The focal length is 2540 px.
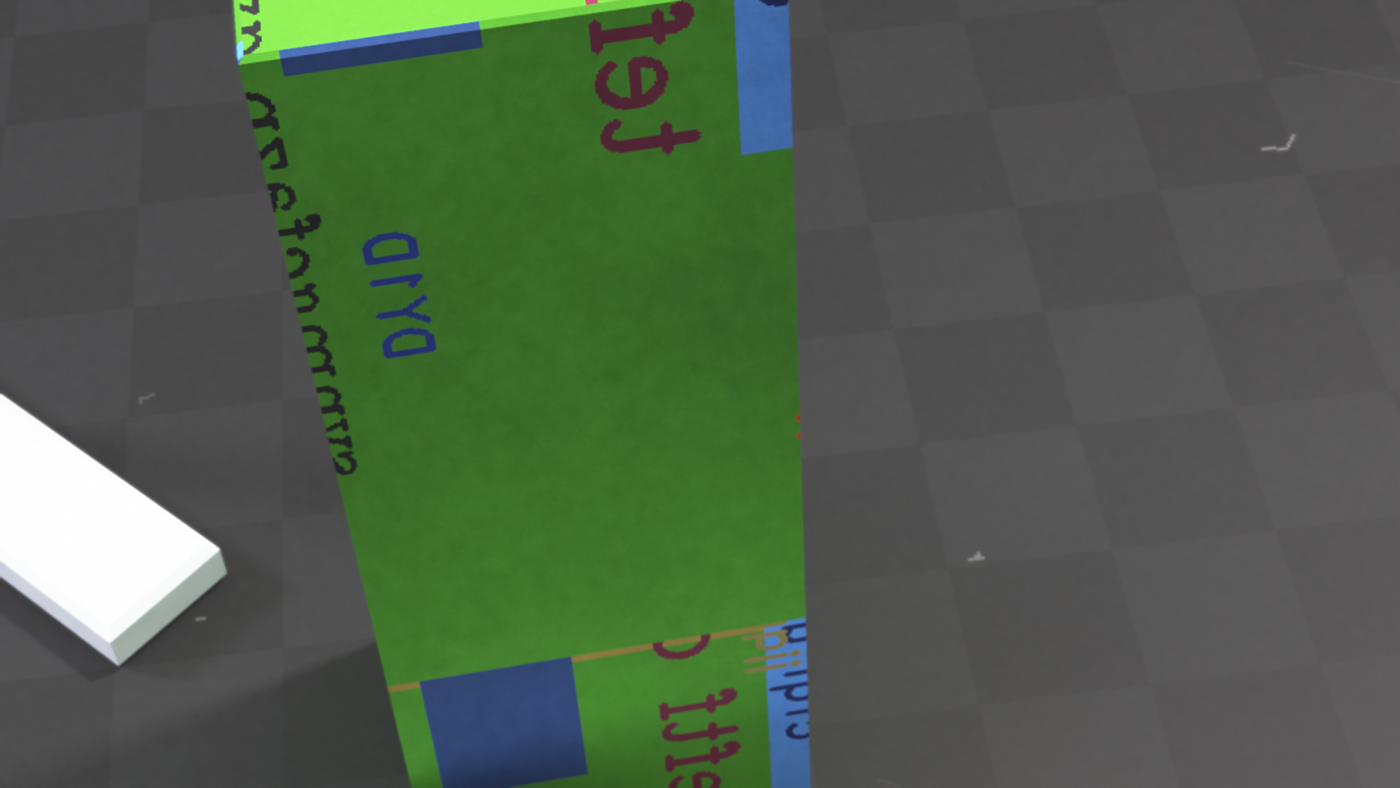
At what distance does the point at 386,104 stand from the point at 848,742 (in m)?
0.207

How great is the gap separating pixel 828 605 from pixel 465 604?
0.124 m

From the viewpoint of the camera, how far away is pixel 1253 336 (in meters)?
0.562

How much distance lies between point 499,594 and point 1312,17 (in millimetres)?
315

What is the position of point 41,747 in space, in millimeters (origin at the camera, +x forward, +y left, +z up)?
(504, 131, -70)

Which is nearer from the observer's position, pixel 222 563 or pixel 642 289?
pixel 642 289

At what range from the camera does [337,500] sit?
54.3 centimetres

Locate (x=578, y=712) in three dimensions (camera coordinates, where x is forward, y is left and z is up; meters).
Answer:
(0.440, 0.021, -0.055)

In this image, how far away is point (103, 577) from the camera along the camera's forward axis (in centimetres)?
51.7

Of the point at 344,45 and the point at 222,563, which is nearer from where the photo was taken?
the point at 344,45

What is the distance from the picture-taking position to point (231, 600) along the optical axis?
1.728 feet

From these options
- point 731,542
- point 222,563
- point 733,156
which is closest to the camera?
point 733,156

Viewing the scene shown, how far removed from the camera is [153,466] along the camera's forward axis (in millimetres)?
552

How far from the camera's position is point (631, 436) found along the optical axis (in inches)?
15.31

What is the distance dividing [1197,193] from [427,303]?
0.924 feet

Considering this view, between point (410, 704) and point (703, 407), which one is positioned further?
point (410, 704)

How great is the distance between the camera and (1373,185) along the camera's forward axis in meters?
0.592

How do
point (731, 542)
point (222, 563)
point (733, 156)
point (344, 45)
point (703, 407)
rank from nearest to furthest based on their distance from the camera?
point (344, 45)
point (733, 156)
point (703, 407)
point (731, 542)
point (222, 563)

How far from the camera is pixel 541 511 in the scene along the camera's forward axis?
0.398 metres

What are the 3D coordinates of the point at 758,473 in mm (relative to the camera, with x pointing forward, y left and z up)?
(400, -9, -13)

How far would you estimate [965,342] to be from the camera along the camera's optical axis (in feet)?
1.855

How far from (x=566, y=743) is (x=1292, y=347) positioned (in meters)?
0.204

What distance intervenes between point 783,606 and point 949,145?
0.210m
